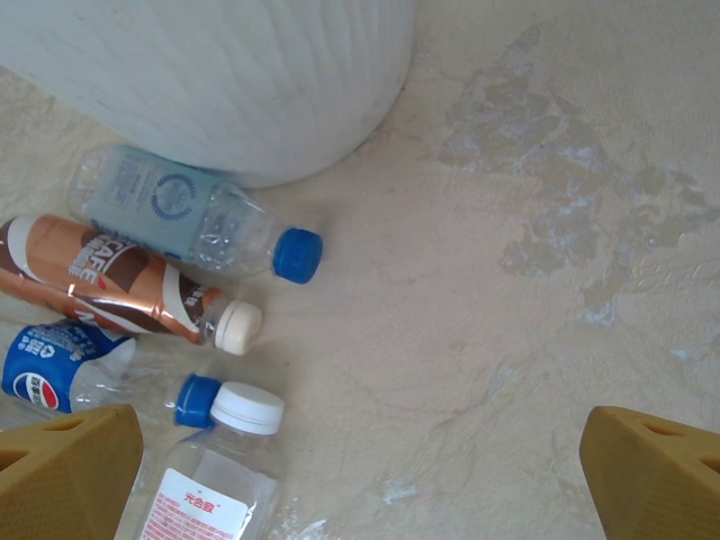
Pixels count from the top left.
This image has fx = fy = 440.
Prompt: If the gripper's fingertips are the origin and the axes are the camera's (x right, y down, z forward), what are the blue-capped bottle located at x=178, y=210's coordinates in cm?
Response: -10.5, -6.7, 16.4

